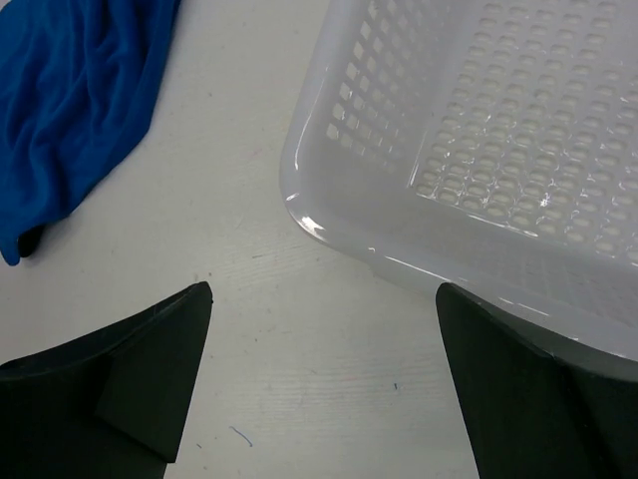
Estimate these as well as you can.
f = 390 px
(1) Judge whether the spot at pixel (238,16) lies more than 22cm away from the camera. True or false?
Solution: True
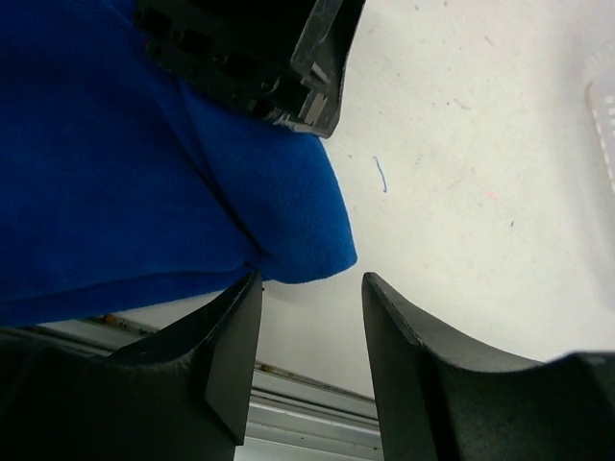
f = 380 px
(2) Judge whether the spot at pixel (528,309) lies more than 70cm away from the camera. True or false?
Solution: False
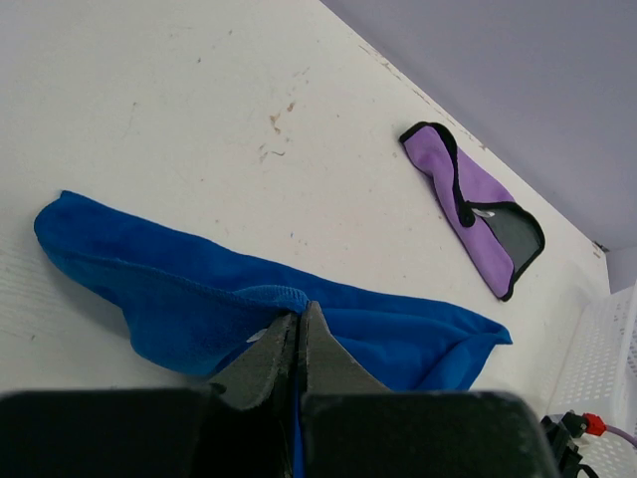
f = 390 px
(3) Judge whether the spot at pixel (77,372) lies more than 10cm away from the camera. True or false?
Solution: True
